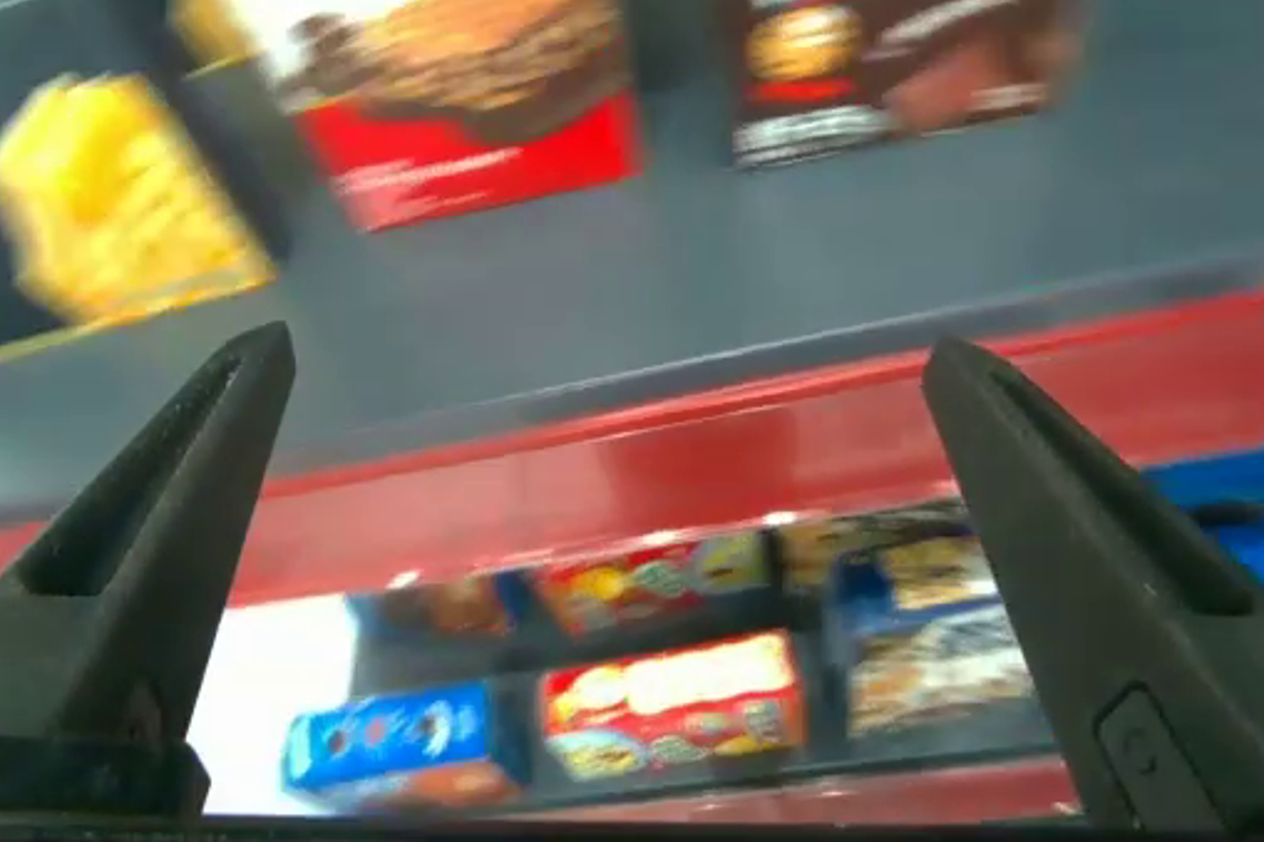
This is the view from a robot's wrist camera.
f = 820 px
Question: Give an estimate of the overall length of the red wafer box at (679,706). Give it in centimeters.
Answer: 16.4

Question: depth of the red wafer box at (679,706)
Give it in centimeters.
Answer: 49.8

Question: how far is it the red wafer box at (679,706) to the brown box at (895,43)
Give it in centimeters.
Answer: 39.7

